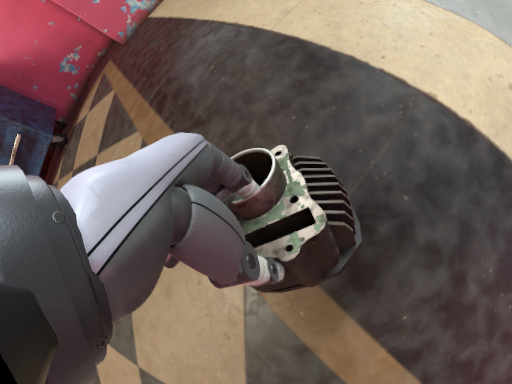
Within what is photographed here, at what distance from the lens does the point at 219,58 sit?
0.484m

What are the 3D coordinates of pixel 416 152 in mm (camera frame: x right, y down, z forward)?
(221, -54, 256)

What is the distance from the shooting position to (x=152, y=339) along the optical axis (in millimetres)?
407

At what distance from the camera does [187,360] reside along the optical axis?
0.354 m

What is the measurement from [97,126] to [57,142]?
21.88 inches

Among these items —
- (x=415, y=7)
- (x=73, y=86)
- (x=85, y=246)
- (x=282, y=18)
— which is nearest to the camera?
(x=85, y=246)

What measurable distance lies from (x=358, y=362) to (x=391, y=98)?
15.26 inches

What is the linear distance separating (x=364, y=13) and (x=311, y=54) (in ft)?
0.540

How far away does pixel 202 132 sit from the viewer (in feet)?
1.469

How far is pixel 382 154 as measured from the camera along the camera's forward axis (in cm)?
28.0

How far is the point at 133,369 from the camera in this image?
424 mm

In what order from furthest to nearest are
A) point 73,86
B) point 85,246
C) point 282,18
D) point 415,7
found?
point 73,86 → point 282,18 → point 415,7 → point 85,246

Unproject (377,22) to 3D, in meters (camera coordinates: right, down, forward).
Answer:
(0.237, -0.331, 0.313)

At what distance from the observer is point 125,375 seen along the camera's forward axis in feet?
1.436

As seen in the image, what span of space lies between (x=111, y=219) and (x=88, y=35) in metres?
1.785

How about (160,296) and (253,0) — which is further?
(253,0)

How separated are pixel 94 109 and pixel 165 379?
3.786 feet

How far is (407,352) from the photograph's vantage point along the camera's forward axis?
20.3 centimetres

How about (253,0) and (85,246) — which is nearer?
(85,246)

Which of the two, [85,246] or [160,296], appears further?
[160,296]

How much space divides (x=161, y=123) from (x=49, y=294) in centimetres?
57.9

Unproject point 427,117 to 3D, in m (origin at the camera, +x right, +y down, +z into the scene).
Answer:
(0.250, -0.109, 0.254)

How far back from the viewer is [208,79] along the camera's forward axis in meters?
0.482
